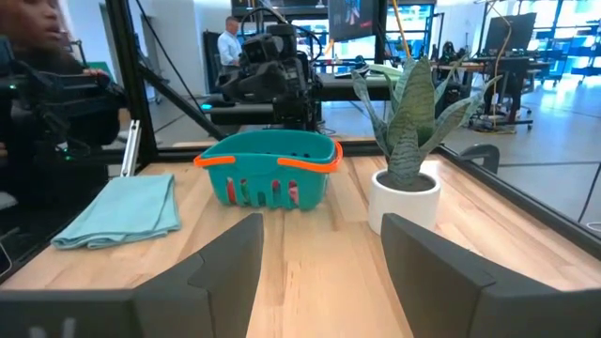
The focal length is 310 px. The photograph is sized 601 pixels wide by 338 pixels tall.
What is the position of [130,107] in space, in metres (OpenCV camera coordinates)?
(-0.384, -0.145, 0.694)

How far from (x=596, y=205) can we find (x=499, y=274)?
9.547 feet

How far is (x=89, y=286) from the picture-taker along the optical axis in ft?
1.147

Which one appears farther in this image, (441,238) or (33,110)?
(33,110)

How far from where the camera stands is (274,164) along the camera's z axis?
0.460 m

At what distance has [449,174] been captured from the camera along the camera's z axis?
643mm

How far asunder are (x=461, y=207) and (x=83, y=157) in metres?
0.859

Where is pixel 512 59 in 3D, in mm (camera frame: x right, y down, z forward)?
(2622, -1364, 3705)

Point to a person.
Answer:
(227, 43)

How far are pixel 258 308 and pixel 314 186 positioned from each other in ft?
0.701

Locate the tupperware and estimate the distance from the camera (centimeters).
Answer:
(269,169), 46.5 centimeters

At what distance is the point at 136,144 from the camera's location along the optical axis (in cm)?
69.1

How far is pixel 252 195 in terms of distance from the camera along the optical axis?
19.66 inches

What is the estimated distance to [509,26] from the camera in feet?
11.542

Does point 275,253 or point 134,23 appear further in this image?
point 134,23

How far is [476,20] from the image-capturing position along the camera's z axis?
171.30 inches

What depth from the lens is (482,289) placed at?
0.191 feet

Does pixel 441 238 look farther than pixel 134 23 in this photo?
No

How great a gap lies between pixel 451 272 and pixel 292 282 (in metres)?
0.307
